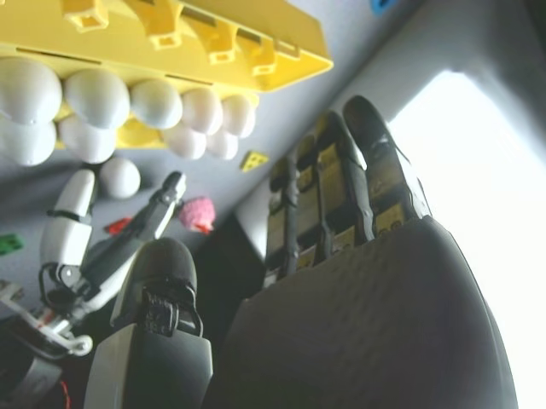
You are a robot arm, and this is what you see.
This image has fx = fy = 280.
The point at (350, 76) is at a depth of 0.386 metres.
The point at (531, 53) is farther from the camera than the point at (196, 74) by 0.053 metres.
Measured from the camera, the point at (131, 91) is 0.207 metres away.
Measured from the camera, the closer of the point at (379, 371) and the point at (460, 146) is the point at (379, 371).
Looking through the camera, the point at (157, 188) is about 0.398 metres away.
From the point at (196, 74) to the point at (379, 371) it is 0.242 metres.
